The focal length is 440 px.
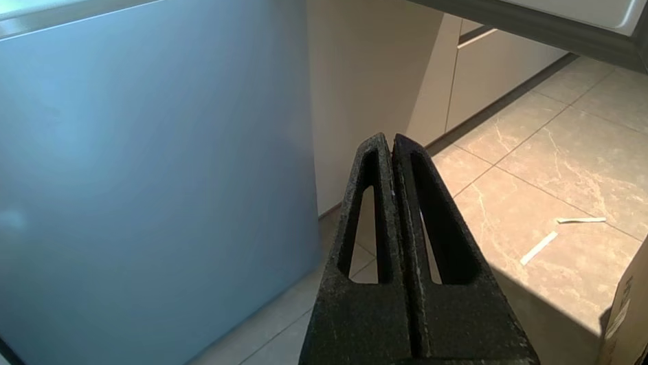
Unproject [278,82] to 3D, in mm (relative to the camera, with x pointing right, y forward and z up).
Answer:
(-78, 764, 174)

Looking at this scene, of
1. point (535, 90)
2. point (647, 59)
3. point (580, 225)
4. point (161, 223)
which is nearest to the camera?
point (647, 59)

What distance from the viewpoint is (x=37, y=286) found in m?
0.66

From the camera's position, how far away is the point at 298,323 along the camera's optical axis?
3.437 ft

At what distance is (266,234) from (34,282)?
0.41 m

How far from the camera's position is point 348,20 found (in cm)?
88.1

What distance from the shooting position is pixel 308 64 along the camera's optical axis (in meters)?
0.80

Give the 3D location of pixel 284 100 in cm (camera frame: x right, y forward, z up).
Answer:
(-7.0, 79.5, 14.8)

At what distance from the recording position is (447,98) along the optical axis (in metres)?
1.31

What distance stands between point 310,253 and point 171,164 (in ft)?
1.57

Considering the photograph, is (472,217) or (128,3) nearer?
(128,3)

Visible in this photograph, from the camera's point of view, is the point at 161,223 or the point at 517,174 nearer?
the point at 161,223

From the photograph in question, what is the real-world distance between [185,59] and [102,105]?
126 millimetres

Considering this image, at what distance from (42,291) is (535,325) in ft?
3.18

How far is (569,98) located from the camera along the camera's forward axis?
1667 mm

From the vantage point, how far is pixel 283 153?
0.86m

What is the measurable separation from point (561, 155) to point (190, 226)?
3.990 feet

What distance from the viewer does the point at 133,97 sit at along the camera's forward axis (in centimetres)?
61.2

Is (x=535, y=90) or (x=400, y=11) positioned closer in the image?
(x=400, y=11)

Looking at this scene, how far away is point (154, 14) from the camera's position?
57.3cm

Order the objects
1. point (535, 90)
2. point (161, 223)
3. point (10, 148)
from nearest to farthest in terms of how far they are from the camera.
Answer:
point (10, 148) → point (161, 223) → point (535, 90)

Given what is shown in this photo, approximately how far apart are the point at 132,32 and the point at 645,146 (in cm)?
158.9

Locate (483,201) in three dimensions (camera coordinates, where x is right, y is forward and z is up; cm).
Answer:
(47.7, 130.6, -5.4)
